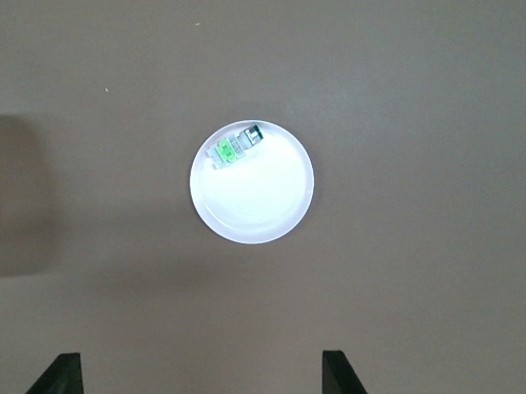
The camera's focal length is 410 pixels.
Is the breadth of the plate smaller than 0.076 m? Yes or no?
Answer:
no
How far into the scene is the plate, counting from the camera in meters?
Answer:
0.627
